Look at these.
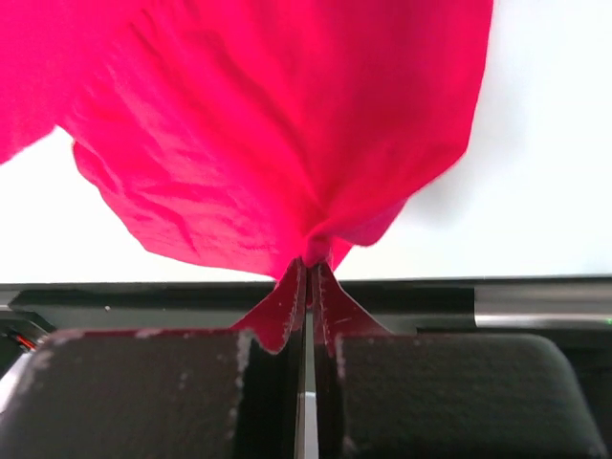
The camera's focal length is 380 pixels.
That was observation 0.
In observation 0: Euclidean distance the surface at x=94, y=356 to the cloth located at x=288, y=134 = 128 millimeters.
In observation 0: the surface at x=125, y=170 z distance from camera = 179 millimeters.
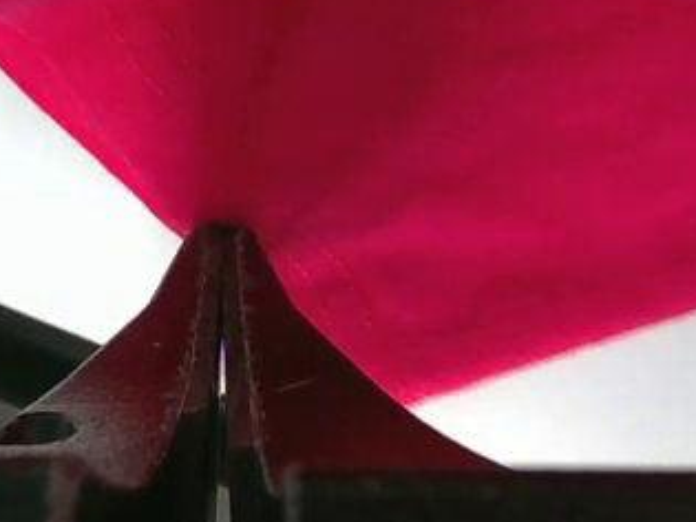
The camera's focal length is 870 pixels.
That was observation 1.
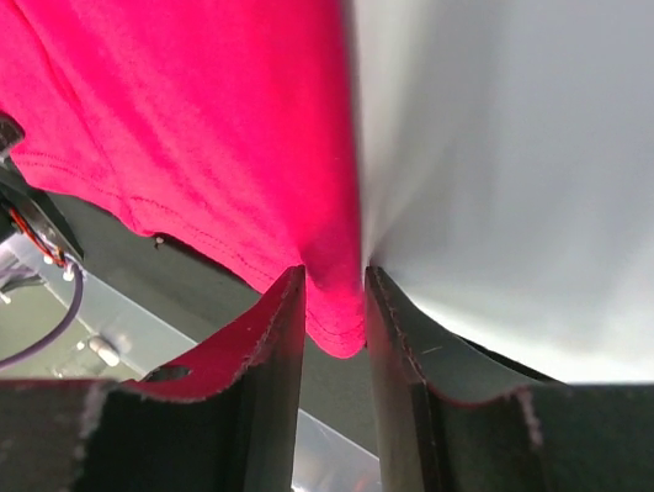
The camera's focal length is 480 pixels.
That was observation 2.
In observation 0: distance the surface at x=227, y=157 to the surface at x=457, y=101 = 97 millimeters.
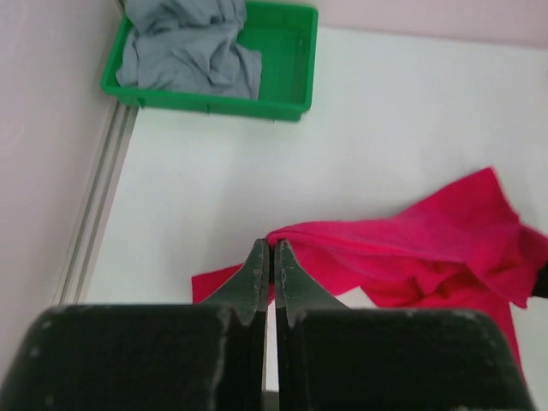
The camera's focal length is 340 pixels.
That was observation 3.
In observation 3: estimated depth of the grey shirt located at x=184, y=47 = 606 millimeters.
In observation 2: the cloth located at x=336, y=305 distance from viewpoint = 167 millimeters.
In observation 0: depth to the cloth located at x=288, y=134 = 150 millimeters.
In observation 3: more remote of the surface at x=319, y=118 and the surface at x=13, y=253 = The surface at x=319, y=118.
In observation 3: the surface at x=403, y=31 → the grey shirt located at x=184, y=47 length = 449 millimeters.
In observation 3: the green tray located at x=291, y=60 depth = 674 millimeters.
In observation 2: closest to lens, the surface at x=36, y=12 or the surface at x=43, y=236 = The surface at x=36, y=12.
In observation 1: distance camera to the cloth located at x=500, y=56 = 133 millimeters.
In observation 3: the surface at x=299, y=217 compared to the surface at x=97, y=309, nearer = The surface at x=97, y=309.
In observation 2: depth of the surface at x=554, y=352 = 136 millimeters.
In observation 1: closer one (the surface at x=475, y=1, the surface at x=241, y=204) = The surface at x=475, y=1.
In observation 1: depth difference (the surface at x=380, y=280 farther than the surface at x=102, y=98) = 23 millimeters.
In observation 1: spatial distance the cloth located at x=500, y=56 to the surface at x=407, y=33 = 14 millimeters.
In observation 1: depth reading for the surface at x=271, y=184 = 146 millimeters.
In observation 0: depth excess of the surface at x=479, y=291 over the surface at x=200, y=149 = 41 millimeters.
